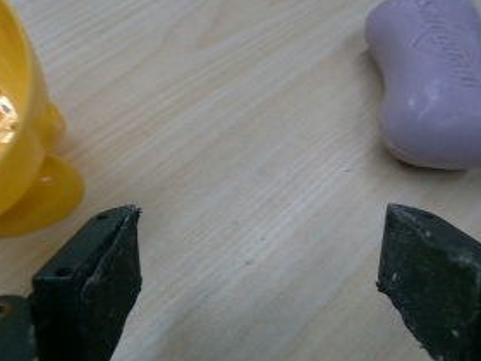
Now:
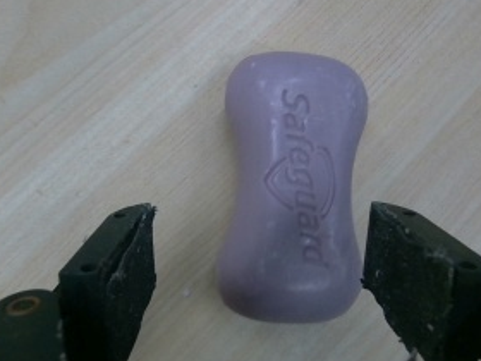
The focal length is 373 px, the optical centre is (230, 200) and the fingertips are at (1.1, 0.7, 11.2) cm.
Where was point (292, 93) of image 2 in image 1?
[423, 0]
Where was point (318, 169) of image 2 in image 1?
[456, 35]
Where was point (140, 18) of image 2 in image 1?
[303, 6]
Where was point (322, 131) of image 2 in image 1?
[451, 16]
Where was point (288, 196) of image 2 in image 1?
[436, 51]
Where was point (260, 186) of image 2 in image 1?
[411, 51]
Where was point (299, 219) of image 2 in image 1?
[451, 63]
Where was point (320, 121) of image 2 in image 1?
[448, 11]
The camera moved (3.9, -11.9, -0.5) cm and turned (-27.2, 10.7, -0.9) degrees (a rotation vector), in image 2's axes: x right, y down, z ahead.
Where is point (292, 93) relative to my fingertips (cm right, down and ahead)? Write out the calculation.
Match in image 1: (423, 0)
Lens distortion: small
With the camera's turn undone = (423, 0) rotated by (27.2, -10.7, 0.9) degrees = (418, -288)
Disparity in y = -288 - 93 = -381 px
Pixels from centre = -288 - 200 = -488 px
Depth = (focal length * move down - pixels from centre * move ahead) / disparity = (373 * (-11.9) - (-488) * (-0.5)) / (-381) = (-4438.7 - 244) / (-381) = -4682.7 / (-381) = 12.3 cm
Right of the camera = (x - centre x) * depth / focal length = (292 - 230) * 12.3 / 373 = 2.0 cm
Down from the camera = (y - centre y) * depth / focal length = (93 - 200) * 12.3 / 373 = -3.5 cm
Offset = (right, down, depth) - fingertips = (2.0, -3.5, 12.3) - (1.1, 0.7, 11.2) = (0.9, -4.2, 1.1) cm
Between the fingers? no
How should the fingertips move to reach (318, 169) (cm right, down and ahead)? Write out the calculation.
Match in image 1: (456, 35)
Lens distortion: small
With the camera's turn undone = (456, 35) rotated by (27.2, -10.7, 0.9) degrees = (443, -213)
Disparity in y = -213 - 169 = -382 px
Pixels from centre = -213 - 200 = -413 px
Depth = (focal length * move down - pixels from centre * move ahead) / disparity = (373 * (-11.9) - (-413) * (-0.5)) / (-382) = (-4438.7 - 206.5) / (-382) = -4645.2 / (-382) = 12.2 cm
Right of the camera = (x - centre x) * depth / focal length = (318 - 230) * 12.2 / 373 = 2.9 cm
Down from the camera = (y - centre y) * depth / focal length = (169 - 200) * 12.2 / 373 = -1.0 cm
Offset = (right, down, depth) - fingertips = (2.9, -1.0, 12.2) - (1.1, 0.7, 11.2) = (1.8, -1.7, 1.0) cm
Between the fingers? maybe
